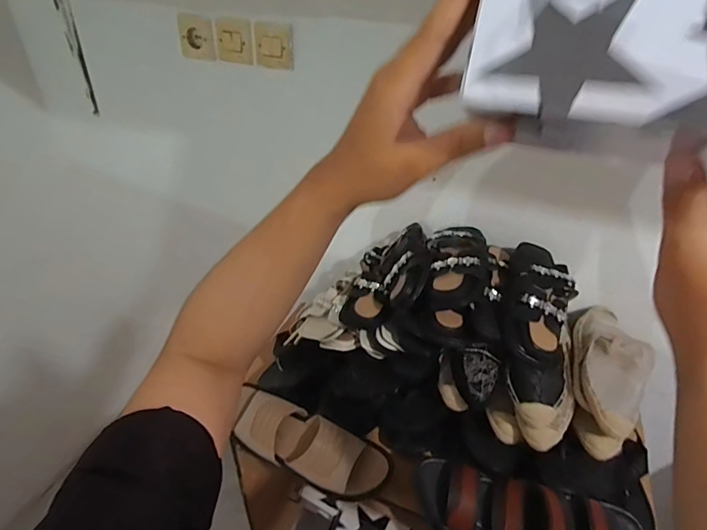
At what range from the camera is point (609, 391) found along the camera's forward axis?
686 mm

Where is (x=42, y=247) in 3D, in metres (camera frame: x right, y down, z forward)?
(-0.653, -0.036, 0.920)

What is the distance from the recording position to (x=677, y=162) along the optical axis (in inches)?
8.33

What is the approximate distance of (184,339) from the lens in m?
0.336

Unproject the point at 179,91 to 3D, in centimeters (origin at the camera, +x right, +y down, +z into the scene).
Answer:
(-44.0, -43.8, 110.7)

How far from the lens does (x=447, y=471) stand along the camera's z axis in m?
0.696

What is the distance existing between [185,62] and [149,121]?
0.635 ft

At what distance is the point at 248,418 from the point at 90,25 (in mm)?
937

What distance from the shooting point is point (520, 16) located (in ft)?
0.606

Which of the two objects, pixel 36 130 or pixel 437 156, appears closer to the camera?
pixel 437 156

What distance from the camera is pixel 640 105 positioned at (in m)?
0.172

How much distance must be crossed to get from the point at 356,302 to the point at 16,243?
68.0 cm

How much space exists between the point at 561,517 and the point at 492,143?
0.591m

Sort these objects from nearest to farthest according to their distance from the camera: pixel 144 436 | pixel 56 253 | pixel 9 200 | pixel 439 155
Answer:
pixel 439 155, pixel 144 436, pixel 9 200, pixel 56 253

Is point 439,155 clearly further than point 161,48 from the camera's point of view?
No

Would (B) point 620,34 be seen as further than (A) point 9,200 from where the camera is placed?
No

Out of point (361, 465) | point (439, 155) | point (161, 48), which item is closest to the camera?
point (439, 155)

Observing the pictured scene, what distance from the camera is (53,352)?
3.464ft

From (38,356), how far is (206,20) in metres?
0.847

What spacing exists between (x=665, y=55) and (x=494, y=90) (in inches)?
2.47

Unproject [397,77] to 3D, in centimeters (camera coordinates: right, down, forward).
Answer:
(2.3, -9.7, 22.7)

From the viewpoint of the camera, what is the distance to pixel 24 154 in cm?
82.1

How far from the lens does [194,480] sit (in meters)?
0.298
